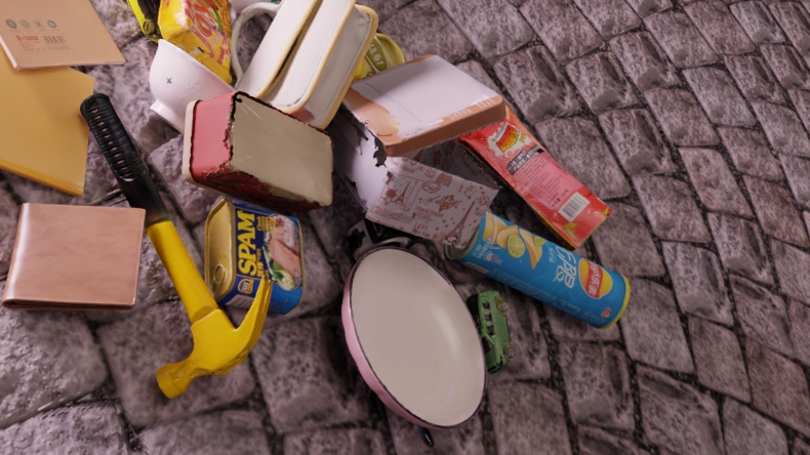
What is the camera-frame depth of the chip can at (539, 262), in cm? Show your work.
Edges: (471, 236), (625, 311)
Physical size across the line of sight ~ 19.8 cm
Size in the image = sqrt((625 - 471)**2 + (311 - 236)**2) = 171 px
Focal length ~ 940 px
Depth = focal length * physical size / size in the image = 940 * 19.8 / 171 = 108.8 cm
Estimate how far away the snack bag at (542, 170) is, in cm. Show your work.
Edges: (486, 126), (594, 231)
Physical size across the line of sight ~ 18.9 cm
Size in the image = sqrt((594 - 486)**2 + (231 - 126)**2) = 151 px
Depth = focal length * physical size / size in the image = 940 * 18.9 / 151 = 117.7 cm
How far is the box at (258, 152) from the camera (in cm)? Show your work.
Edges: (184, 128), (333, 176)
Physical size across the line of sight ~ 15.5 cm
Size in the image = sqrt((333 - 184)**2 + (176 - 128)**2) = 157 px
Depth = focal length * physical size / size in the image = 940 * 15.5 / 157 = 92.8 cm
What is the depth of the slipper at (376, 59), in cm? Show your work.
Edges: (352, 80), (406, 58)
Physical size across the line of sight ~ 6.9 cm
Size in the image = sqrt((406 - 352)**2 + (80 - 58)**2) = 58 px
Depth = focal length * physical size / size in the image = 940 * 6.9 / 58 = 111.8 cm
